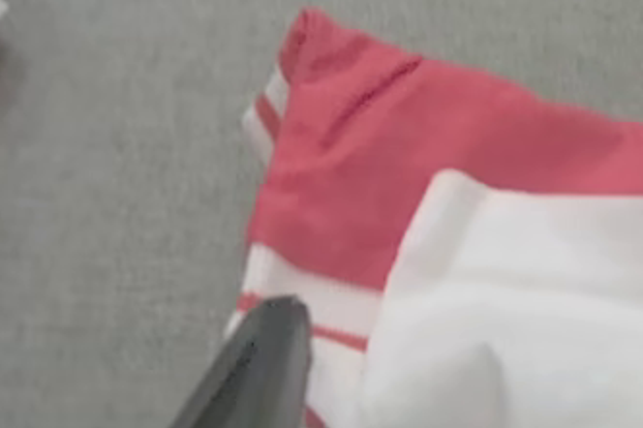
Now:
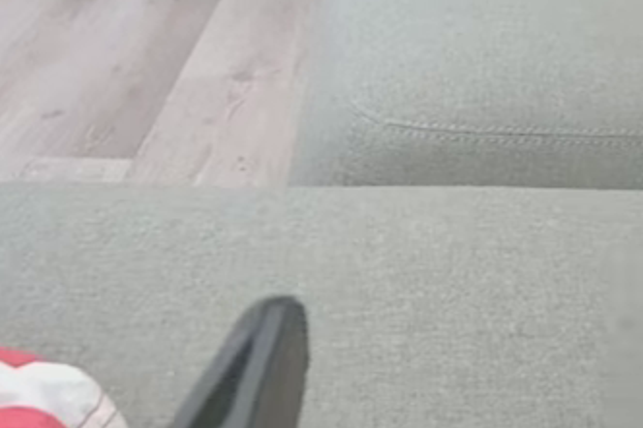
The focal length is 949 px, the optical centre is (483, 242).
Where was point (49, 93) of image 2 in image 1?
out of view
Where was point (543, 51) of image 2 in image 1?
out of view
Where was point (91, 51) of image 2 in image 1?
out of view
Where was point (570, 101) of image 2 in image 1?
out of view
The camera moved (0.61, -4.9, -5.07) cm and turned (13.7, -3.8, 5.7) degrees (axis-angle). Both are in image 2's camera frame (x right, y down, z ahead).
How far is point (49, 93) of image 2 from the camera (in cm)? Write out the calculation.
In image 1: out of view, so can't triangulate
Depth: about 146.4 cm
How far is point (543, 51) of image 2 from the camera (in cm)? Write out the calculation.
In image 1: out of view, so can't triangulate
Depth: about 69.5 cm
